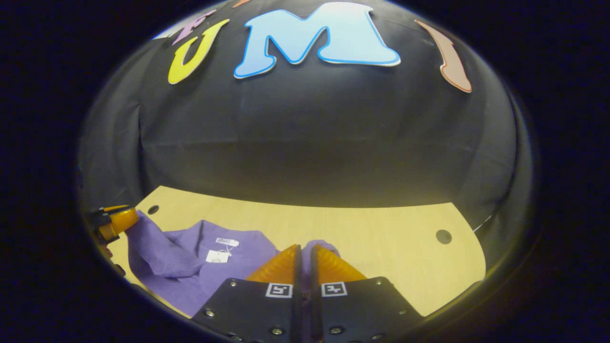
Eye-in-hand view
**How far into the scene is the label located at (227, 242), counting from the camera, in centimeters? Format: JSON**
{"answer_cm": 24.0}

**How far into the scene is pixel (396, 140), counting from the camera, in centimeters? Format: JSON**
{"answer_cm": 27.0}

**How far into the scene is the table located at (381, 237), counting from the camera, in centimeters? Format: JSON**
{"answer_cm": 26.5}

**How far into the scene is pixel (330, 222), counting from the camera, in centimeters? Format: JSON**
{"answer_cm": 31.8}

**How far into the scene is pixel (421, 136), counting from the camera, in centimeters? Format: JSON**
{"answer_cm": 25.4}

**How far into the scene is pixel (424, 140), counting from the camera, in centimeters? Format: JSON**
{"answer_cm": 25.7}

